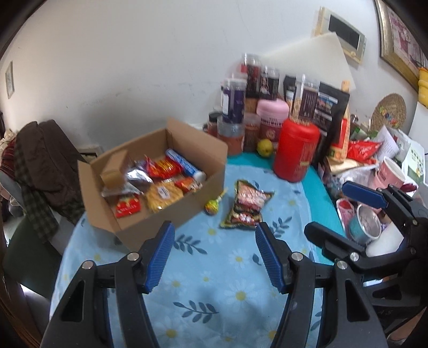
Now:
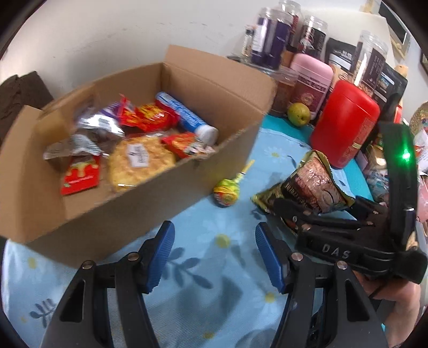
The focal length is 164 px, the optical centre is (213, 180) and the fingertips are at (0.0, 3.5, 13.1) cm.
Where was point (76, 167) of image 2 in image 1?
[123, 201]
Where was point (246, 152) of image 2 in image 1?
[221, 184]
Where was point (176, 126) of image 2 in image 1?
[181, 173]
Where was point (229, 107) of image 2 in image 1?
[209, 161]
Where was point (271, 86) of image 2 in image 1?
[227, 148]
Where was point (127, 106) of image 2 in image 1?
[150, 162]
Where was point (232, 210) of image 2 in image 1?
[215, 216]
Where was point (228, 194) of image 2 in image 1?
[212, 208]
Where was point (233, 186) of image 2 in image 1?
[214, 203]
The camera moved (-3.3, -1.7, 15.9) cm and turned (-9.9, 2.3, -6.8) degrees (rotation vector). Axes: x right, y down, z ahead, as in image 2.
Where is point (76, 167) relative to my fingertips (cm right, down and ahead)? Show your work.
Same point in image 1: (123, 201)
Lens distortion: too large to triangulate
Estimated depth ≈ 16.3 cm
Right of the camera ≈ -18.3 cm
Down from the camera ≈ -1.8 cm
From the fingertips = (right, down, depth) - fingertips = (-18.3, -1.8, 16.3) - (0.0, 3.5, 13.1) = (-18.3, -5.3, 3.2) cm
Between the fingers? no
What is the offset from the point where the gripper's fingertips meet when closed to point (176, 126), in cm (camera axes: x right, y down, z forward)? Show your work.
Same point in image 1: (181, 173)
Lens distortion: too large to triangulate
Estimated depth ≈ 23.3 cm
Right of the camera ≈ -5.6 cm
Down from the camera ≈ -8.1 cm
From the fingertips = (right, down, depth) - fingertips = (-5.6, -8.1, 23.3) - (0.0, 3.5, 13.1) = (-5.6, -11.6, 10.2) cm
Between the fingers? no
